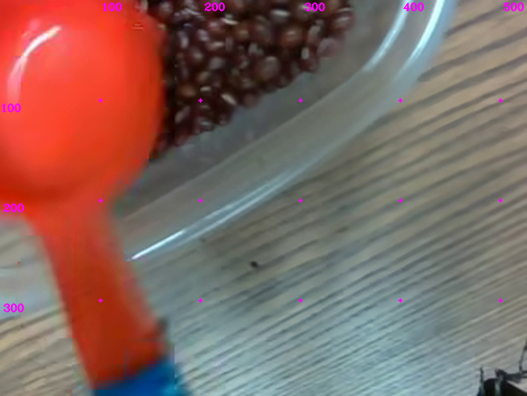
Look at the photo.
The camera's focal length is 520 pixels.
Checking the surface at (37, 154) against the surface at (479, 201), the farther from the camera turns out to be the surface at (479, 201).
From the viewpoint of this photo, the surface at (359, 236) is 20.3 cm away.
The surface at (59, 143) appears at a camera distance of 12.2 cm.
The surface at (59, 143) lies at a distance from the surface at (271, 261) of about 10.3 cm.
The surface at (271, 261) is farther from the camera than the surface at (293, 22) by 5.7 cm.
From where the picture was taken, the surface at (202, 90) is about 15.5 cm away.
